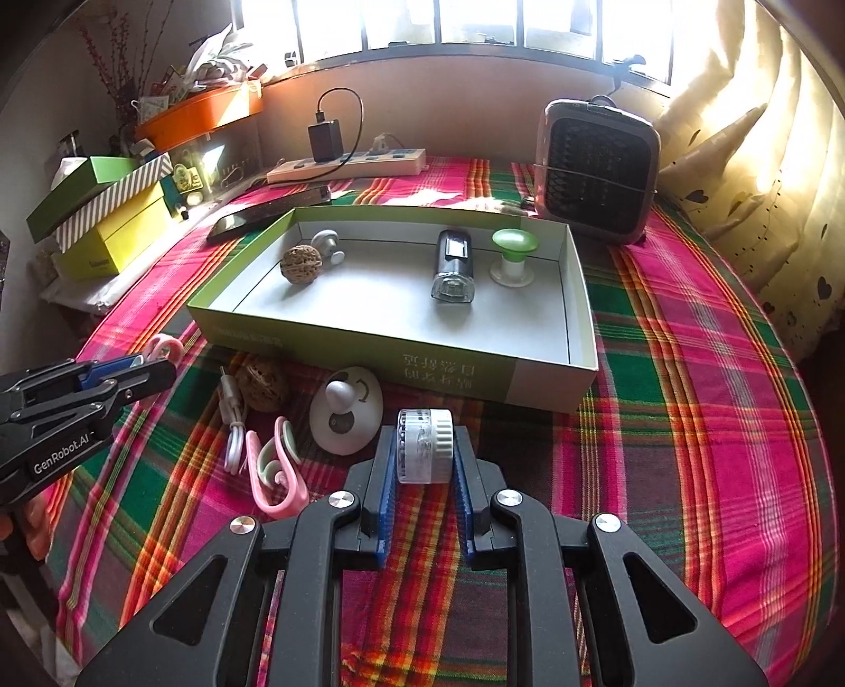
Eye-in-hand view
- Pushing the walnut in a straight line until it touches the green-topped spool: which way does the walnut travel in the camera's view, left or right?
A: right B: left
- A
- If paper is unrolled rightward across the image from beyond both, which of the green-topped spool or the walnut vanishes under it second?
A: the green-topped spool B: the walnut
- A
